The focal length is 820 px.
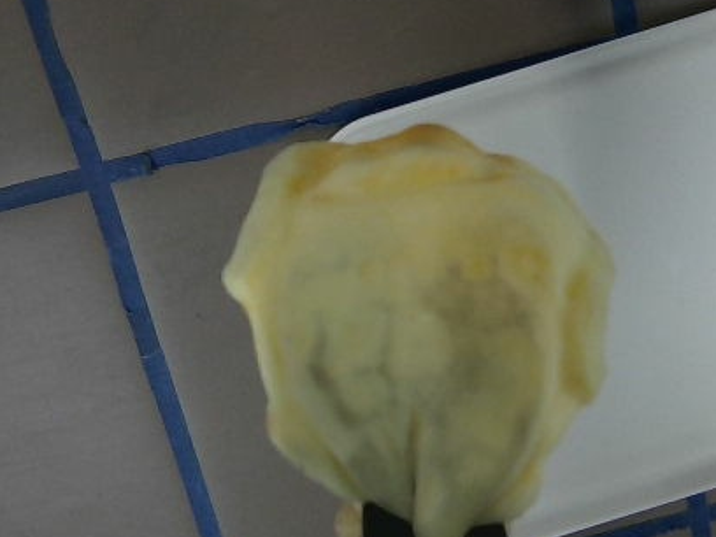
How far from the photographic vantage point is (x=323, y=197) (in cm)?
16.1

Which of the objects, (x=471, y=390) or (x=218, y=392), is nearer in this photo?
(x=471, y=390)

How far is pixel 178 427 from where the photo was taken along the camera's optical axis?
1.258 feet

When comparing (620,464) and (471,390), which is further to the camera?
(620,464)

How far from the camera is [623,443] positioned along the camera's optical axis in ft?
1.31

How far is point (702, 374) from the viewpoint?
1.285 ft

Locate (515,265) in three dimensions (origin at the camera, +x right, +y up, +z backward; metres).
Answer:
(0.028, 0.000, -0.146)

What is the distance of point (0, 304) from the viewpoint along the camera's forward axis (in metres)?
0.36

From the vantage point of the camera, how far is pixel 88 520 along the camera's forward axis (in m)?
0.39

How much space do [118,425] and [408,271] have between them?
0.27m

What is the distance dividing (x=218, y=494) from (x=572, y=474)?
0.562 feet

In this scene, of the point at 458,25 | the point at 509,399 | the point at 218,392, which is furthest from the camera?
the point at 218,392

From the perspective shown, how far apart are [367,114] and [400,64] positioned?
0.03m

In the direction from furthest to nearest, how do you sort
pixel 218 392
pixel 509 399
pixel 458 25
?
pixel 218 392
pixel 458 25
pixel 509 399

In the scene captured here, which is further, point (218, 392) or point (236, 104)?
point (218, 392)

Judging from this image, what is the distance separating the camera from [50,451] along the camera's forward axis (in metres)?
0.38

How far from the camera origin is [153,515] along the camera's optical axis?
396 mm

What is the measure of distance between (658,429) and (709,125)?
14.7cm

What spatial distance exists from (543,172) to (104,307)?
0.20 meters

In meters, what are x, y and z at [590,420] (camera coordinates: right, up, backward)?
(0.111, -0.073, -0.394)

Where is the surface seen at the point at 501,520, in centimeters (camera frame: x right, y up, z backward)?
(2.5, -4.3, -14.3)

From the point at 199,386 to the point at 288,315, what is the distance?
0.24 metres

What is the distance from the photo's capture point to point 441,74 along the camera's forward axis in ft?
1.13
